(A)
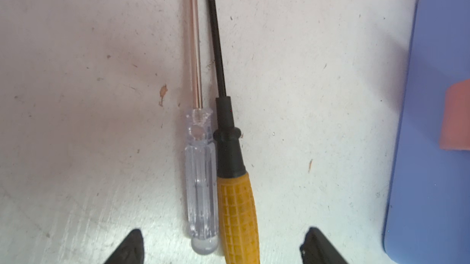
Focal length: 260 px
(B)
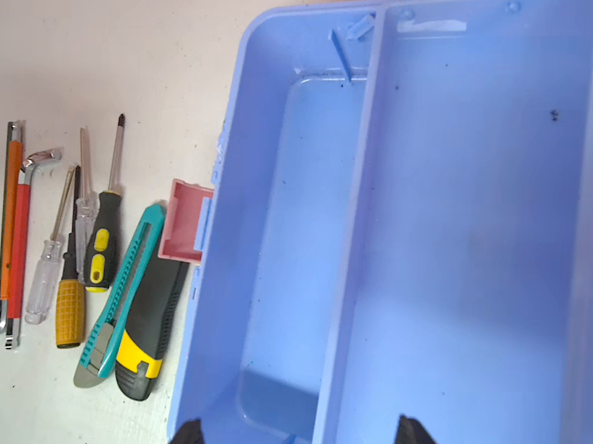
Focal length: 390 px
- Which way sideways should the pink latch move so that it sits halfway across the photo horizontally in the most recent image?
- Right.
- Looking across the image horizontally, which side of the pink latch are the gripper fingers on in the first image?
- Left.
